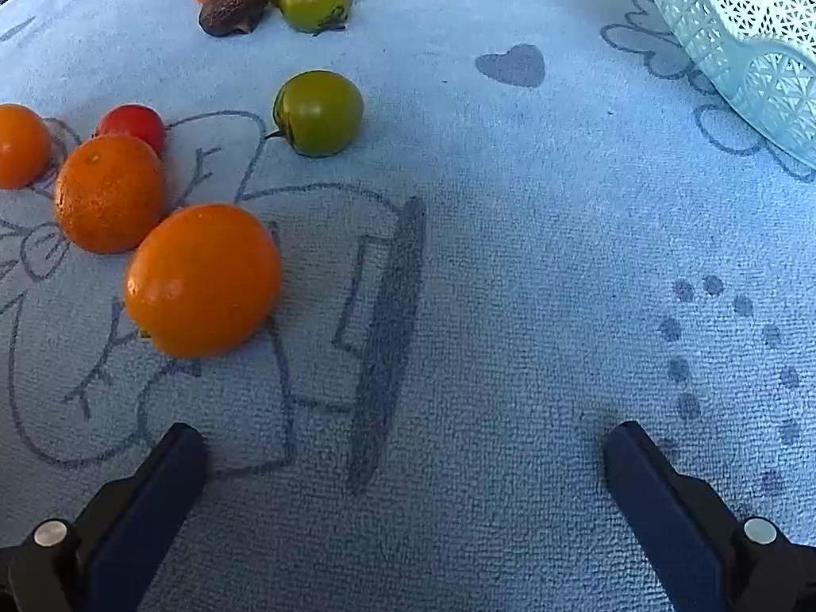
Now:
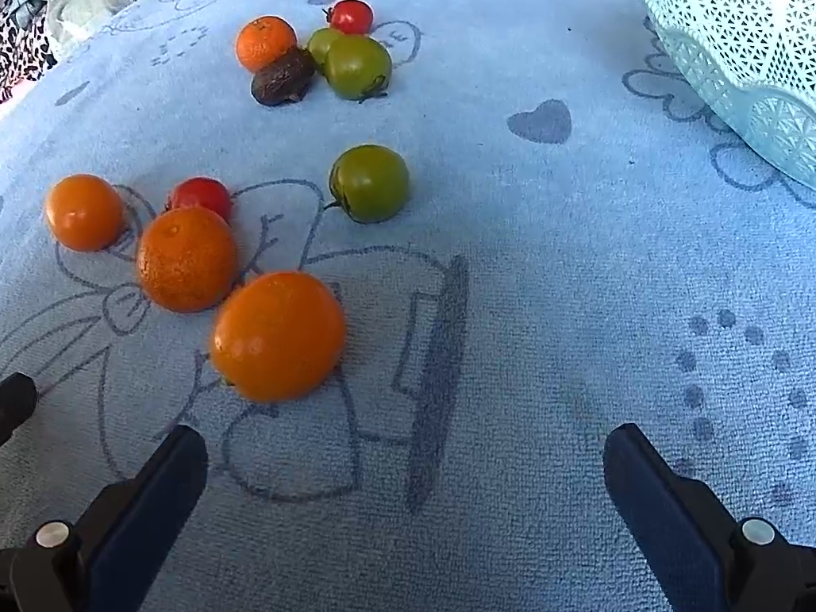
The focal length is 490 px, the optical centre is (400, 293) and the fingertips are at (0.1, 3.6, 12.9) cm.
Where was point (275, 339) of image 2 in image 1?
[197, 282]
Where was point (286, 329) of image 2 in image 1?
[211, 271]
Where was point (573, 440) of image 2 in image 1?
[544, 413]
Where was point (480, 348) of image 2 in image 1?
[437, 302]
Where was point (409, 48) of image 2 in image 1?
out of view
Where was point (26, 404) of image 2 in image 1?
out of view
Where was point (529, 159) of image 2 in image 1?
[498, 101]
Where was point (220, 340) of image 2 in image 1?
[134, 282]
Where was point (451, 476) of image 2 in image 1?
[401, 451]
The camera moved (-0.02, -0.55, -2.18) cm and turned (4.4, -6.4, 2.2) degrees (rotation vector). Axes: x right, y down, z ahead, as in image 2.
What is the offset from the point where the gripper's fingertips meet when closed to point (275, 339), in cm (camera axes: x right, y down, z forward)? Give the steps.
In image 1: (197, 282)
Lens distortion: too large to triangulate
Estimated depth ≈ 13.2 cm
Right of the camera = (x - centre x) * depth / focal length = (275 - 400) * 13.2 / 490 = -3.4 cm
Down from the camera = (y - centre y) * depth / focal length = (339 - 293) * 13.2 / 490 = 1.2 cm
Offset = (right, down, depth) - fingertips = (-3.4, 1.2, 13.2) - (0.1, 3.6, 12.9) = (-3.5, -2.4, 0.3) cm
Would closing now pinch that exact spot? no
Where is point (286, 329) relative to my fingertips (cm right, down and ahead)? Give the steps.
In image 1: (211, 271)
Lens distortion: too large to triangulate
Estimated depth ≈ 13.3 cm
Right of the camera = (x - centre x) * depth / focal length = (286 - 400) * 13.3 / 490 = -3.1 cm
Down from the camera = (y - centre y) * depth / focal length = (329 - 293) * 13.3 / 490 = 1.0 cm
Offset = (right, down, depth) - fingertips = (-3.1, 1.0, 13.3) - (0.1, 3.6, 12.9) = (-3.2, -2.6, 0.4) cm
Would closing now pinch that exact spot? no
